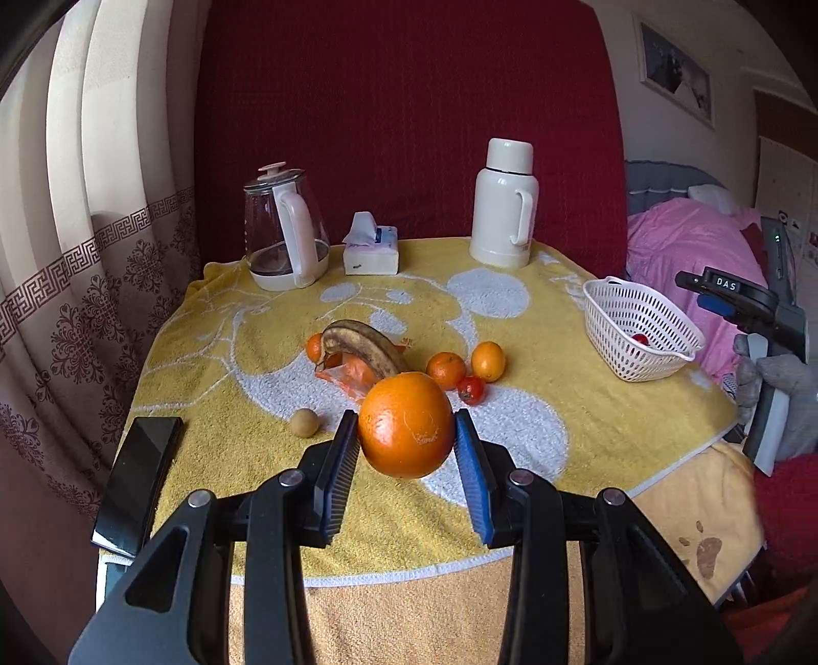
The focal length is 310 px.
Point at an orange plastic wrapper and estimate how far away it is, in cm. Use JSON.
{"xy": [348, 376], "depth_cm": 29.8}
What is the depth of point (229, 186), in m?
0.89
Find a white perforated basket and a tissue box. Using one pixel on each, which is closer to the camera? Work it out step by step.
White perforated basket: pixel (621, 312), depth ≈ 39.6 cm
Tissue box: pixel (371, 248), depth ≈ 51.4 cm
Depths: 39.6 < 51.4
Answer: white perforated basket
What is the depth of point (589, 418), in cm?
27.9
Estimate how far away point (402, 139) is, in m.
0.92
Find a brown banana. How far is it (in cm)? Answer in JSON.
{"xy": [366, 344], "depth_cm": 27.4}
